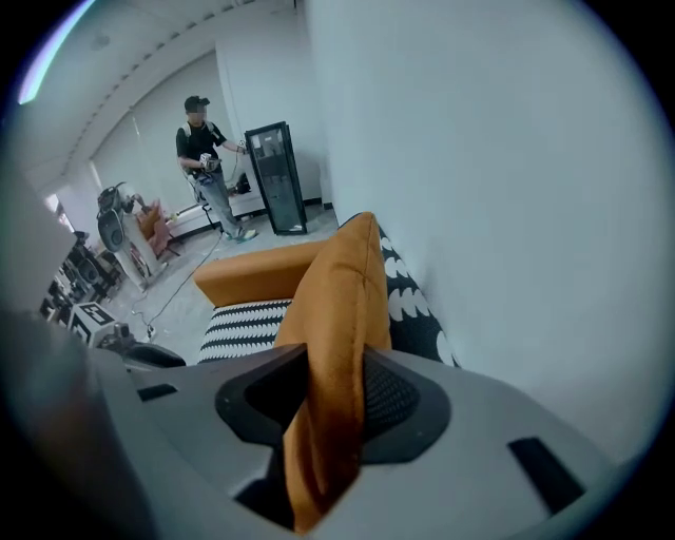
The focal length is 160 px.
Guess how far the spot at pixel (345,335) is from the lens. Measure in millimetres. About 94 mm from the camera.
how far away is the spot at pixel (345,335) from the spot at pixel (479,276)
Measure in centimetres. Estimated: 12.9 cm.
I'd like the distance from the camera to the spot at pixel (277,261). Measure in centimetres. Around 50.9 cm.
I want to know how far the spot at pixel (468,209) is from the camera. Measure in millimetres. Estimated at 114 mm.
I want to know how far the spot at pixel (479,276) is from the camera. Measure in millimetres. Roughly 115 mm.
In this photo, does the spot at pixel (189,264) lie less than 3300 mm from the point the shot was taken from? Yes.
